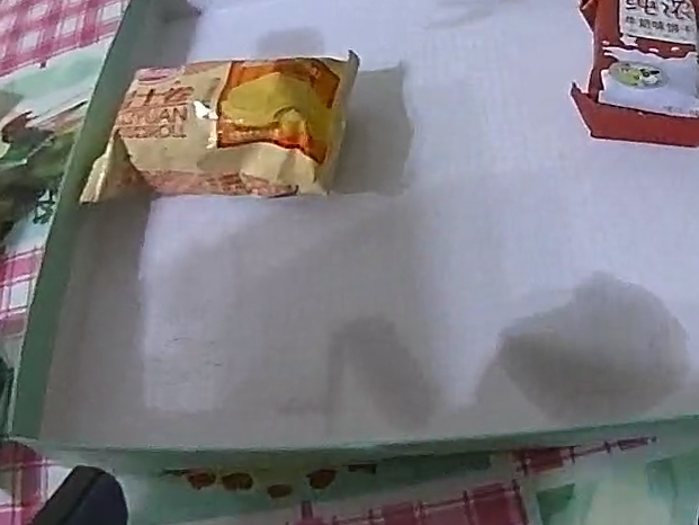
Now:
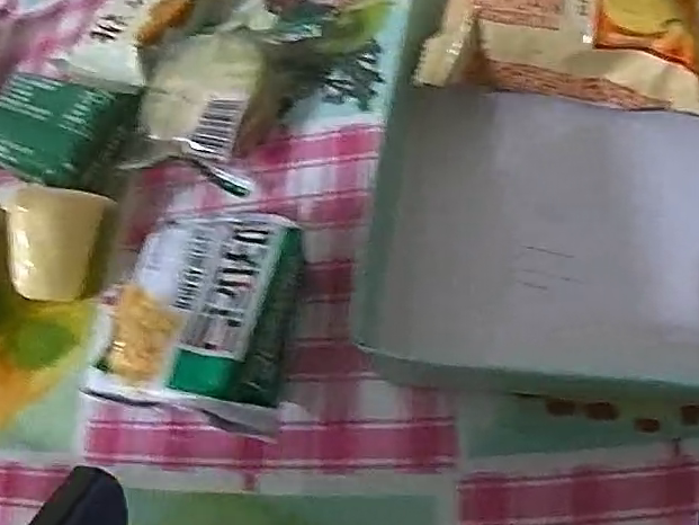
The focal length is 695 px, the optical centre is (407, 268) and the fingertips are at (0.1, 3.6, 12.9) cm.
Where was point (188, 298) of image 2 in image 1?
out of view
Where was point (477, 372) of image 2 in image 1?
[121, 453]
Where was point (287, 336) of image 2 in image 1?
out of view
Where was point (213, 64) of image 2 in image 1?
out of view
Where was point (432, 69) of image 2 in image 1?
[90, 187]
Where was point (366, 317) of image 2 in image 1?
[27, 413]
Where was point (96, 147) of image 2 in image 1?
out of view
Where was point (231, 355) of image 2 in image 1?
out of view
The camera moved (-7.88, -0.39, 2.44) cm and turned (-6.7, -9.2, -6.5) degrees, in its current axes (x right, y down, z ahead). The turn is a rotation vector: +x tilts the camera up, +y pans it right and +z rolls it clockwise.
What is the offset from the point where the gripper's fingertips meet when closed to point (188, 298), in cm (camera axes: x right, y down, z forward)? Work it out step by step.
Match in image 1: out of view, so can't triangulate
Depth ≈ 19.9 cm
Right of the camera ≈ -6.5 cm
Down from the camera ≈ 0.9 cm
From the fingertips = (right, down, depth) - fingertips = (-6.5, 0.9, 19.9) - (0.1, 3.6, 12.9) = (-6.6, -2.7, 7.0) cm
Between the fingers? no
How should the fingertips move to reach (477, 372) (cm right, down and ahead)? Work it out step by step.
Match in image 1: (121, 453)
Lens distortion: too large to triangulate
Depth ≈ 17.2 cm
Right of the camera = (x - centre x) × depth / focal length = (477 - 407) × 17.2 / 695 = 1.7 cm
Down from the camera = (y - centre y) × depth / focal length = (372 - 268) × 17.2 / 695 = 2.6 cm
From the fingertips = (right, down, depth) - fingertips = (1.7, 2.6, 17.2) - (0.1, 3.6, 12.9) = (1.6, -1.0, 4.3) cm
Between the fingers? no
